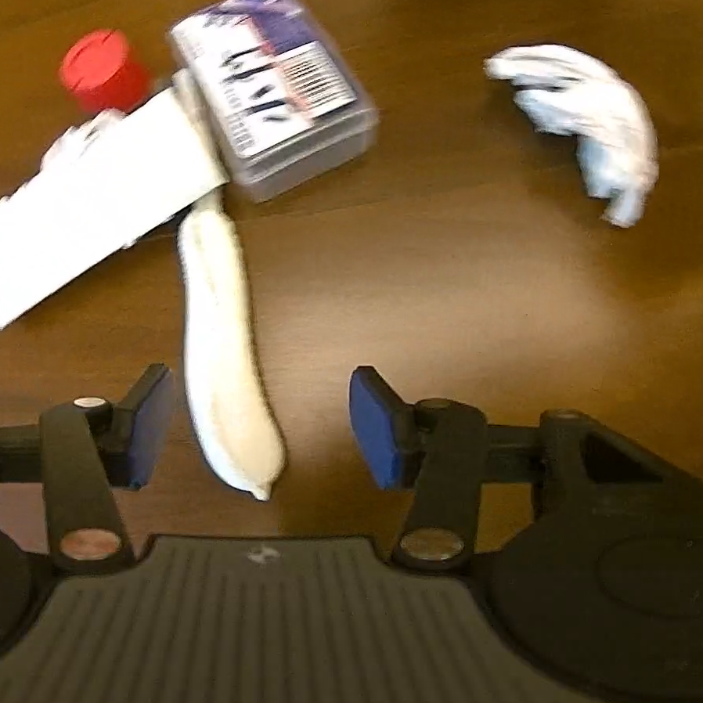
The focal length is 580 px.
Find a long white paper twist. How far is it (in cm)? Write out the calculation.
Location: (218, 349)
Endpoints: (184, 357), (252, 342)
Span in pixels = sqrt((252 - 184)**2 + (357 - 342)**2) = 70 px
Physical span ~ 2.4 cm
Distance from the camera = focal length * physical span / span in pixels = 580 * 2.4 / 70 = 19.9 cm
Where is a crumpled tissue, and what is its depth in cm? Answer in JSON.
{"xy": [582, 122], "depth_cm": 17.3}
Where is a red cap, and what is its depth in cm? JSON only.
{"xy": [102, 71], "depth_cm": 22.3}
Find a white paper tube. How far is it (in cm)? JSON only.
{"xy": [91, 207], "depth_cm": 20.7}
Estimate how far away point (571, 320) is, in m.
0.182
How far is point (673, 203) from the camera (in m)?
0.186
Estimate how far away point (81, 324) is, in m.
0.211
